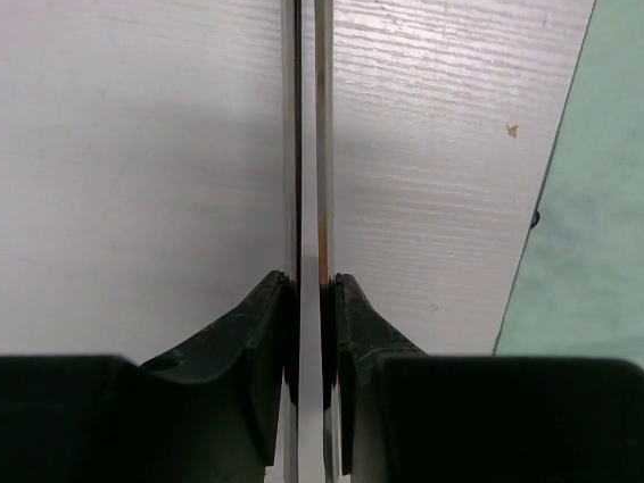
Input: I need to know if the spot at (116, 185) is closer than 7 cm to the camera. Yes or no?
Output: no
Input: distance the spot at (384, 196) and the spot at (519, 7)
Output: approximately 77 mm
